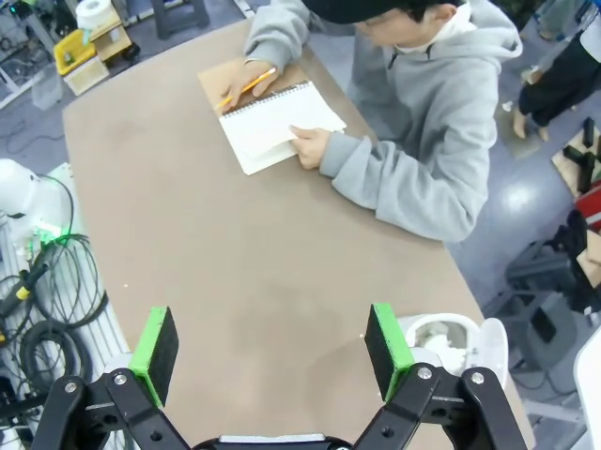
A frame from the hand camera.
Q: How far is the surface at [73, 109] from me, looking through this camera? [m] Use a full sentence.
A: The distance between the lens and the surface at [73, 109] is 0.652 metres.
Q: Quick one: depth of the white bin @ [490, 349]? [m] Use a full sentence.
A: In camera coordinates, the white bin @ [490, 349] has a depth of 0.374 metres.
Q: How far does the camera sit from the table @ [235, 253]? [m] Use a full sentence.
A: Along the camera's viewing axis, the table @ [235, 253] is 0.583 metres out.
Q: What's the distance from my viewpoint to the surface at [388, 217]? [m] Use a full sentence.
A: The range from the camera to the surface at [388, 217] is 0.572 metres.
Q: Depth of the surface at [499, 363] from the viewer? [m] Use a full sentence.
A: The distance from the camera to the surface at [499, 363] comes out to 0.331 metres.
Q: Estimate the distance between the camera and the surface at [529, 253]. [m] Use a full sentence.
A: From the viewpoint of this photo, the surface at [529, 253] is 1.481 metres away.
